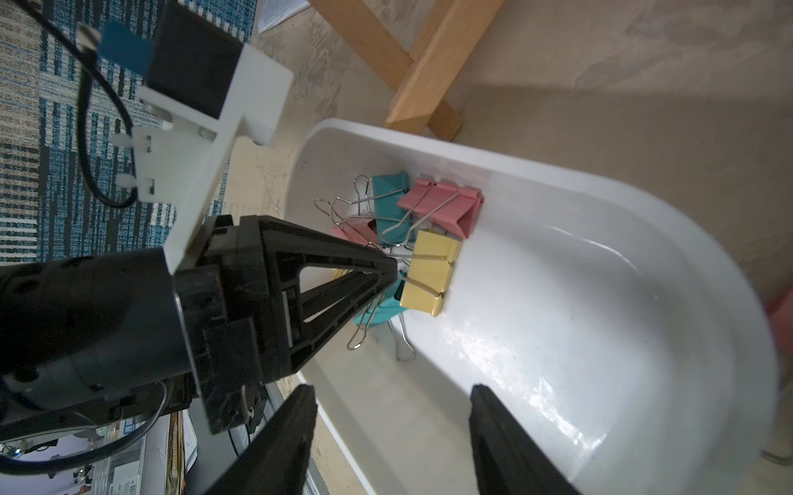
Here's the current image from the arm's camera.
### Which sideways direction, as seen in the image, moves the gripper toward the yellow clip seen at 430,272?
Right.

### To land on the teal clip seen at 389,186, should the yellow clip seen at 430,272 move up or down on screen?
Up.

